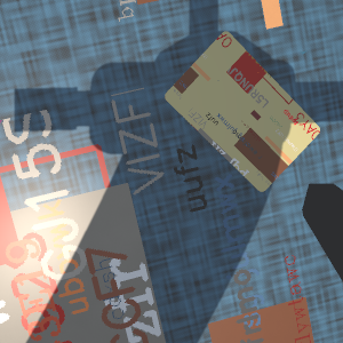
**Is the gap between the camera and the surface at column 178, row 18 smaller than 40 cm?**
Yes

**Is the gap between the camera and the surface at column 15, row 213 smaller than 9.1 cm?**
No

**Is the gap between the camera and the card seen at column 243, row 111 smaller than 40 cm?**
Yes

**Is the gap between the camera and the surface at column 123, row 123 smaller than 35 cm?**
Yes

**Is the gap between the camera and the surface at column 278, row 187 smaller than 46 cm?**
Yes

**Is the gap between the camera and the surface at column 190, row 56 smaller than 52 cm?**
Yes

